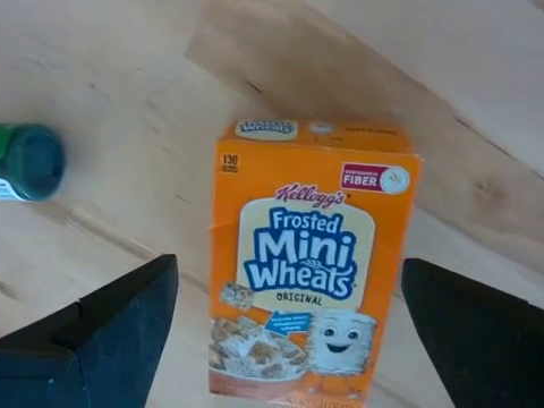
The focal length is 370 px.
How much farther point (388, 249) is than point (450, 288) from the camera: 2.0 inches.
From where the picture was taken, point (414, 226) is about 7.0 inches away.
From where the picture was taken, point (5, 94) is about 6.6 inches away.
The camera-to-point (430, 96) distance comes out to 6.1 inches.
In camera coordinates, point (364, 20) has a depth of 5.8 inches.
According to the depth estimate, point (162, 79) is 6.3 inches from the camera.
